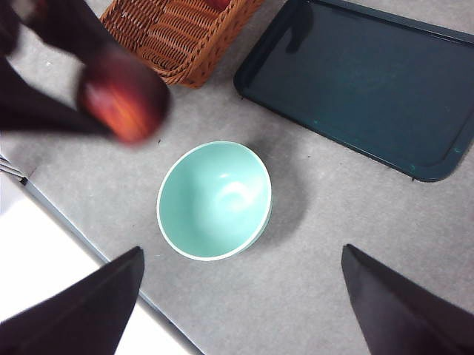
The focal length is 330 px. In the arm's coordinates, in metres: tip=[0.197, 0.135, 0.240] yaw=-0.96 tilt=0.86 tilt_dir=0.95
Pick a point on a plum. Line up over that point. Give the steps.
Plum: pixel (124, 104)
Going straight down, the gripper lands at: (326, 301)
Error right in the image ~ -0.054 m
Error up in the image ~ 0.071 m
Image right, in the arm's axes = (cos(yaw), sin(yaw)) = (cos(-0.96), sin(-0.96)) = (0.574, -0.819)
Image up, in the arm's axes = (-sin(yaw), cos(yaw)) = (0.819, 0.574)
Move = error right * image right + error up * image up = -0.054 * (0.574, -0.819) + 0.071 * (0.819, 0.574) = (0.027, 0.085) m
Target = tip + move = (0.197, 0.135) + (0.027, 0.085) = (0.224, 0.220) m
Distance to move = sqrt(0.027**2 + 0.085**2) = 0.089 m
Lined up before moving (within 0.02 m)? 0.089 >= 0.02, so no
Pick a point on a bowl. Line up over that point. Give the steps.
Bowl: pixel (215, 201)
Going straight down, the gripper lands at: (326, 301)
Error right in the image ~ -0.112 m
Error up in the image ~ 0.107 m
Image right, in the arm's axes = (cos(yaw), sin(yaw)) = (cos(-0.96), sin(-0.96)) = (0.574, -0.819)
Image up, in the arm's axes = (-sin(yaw), cos(yaw)) = (0.819, 0.574)
Move = error right * image right + error up * image up = -0.112 * (0.574, -0.819) + 0.107 * (0.819, 0.574) = (0.023, 0.153) m
Target = tip + move = (0.197, 0.135) + (0.023, 0.153) = (0.220, 0.288) m
Distance to move = sqrt(0.023**2 + 0.153**2) = 0.155 m
Lined up before moving (within 0.02 m)? 0.155 >= 0.02, so no
